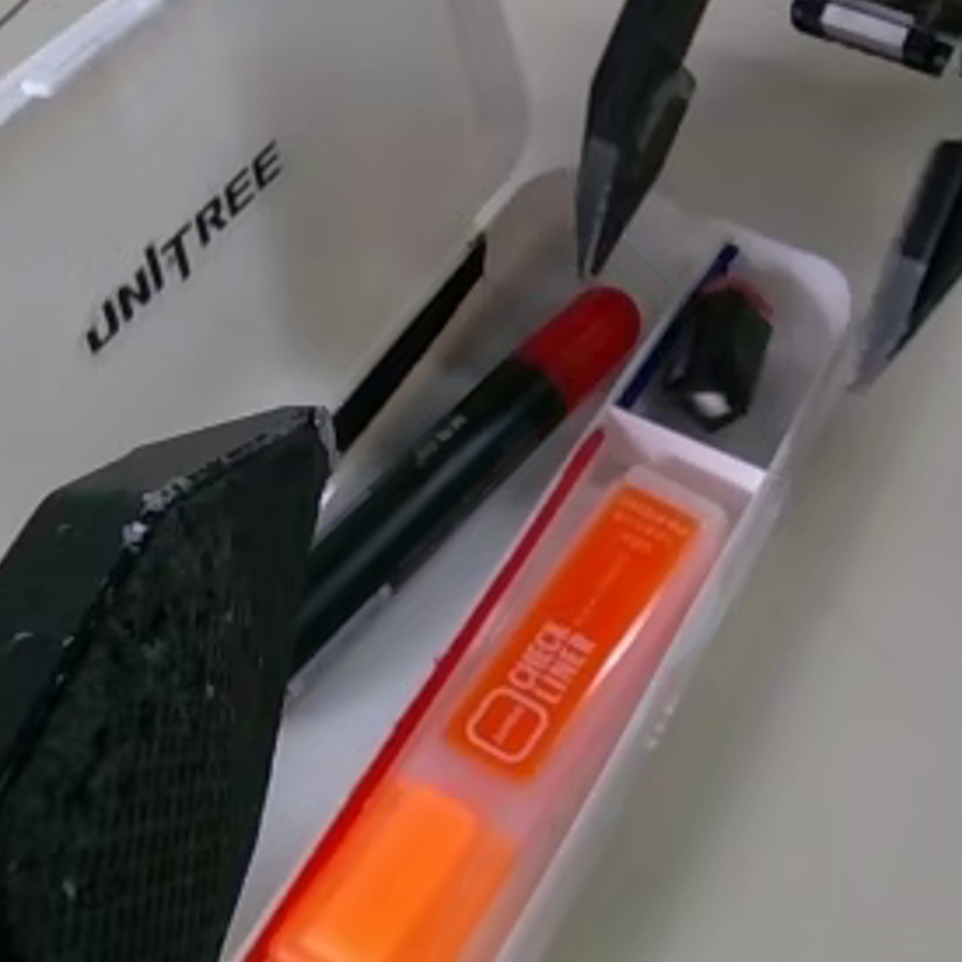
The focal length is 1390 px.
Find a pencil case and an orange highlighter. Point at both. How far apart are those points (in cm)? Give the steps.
Pencil case: at (89, 421), depth ~ 22.8 cm
Orange highlighter: at (487, 788), depth ~ 23.4 cm
Difference across the image ~ 9.0 cm
Depth difference = 23.4 - 22.8 = 0.6 cm
Distance = sqrt(difference across the image**2 + depth difference**2) = sqrt(9.0**2 + 0.6**2) = 9.0 cm
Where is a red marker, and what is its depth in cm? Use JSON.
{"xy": [477, 428], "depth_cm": 27.9}
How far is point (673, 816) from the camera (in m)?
0.248
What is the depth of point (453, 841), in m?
0.227
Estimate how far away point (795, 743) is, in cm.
26.0
